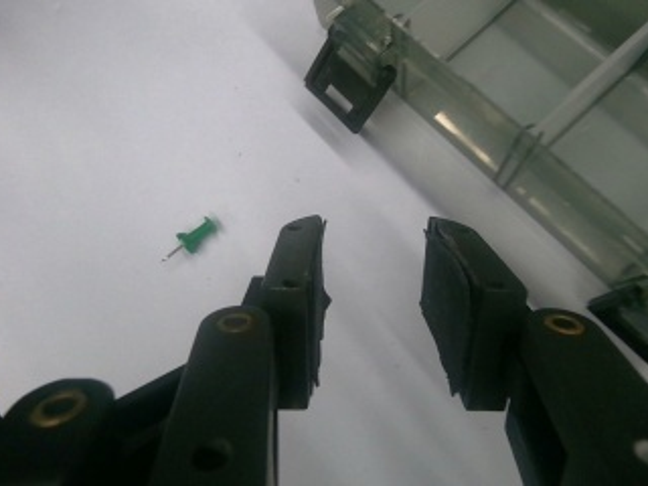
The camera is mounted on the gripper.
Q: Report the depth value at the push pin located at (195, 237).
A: approx. 0.160 metres
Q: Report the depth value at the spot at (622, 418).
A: approx. 0.051 metres
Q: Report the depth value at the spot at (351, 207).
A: approx. 0.156 metres
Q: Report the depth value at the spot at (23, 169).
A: approx. 0.183 metres
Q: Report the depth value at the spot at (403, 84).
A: approx. 0.145 metres
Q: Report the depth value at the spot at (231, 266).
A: approx. 0.160 metres
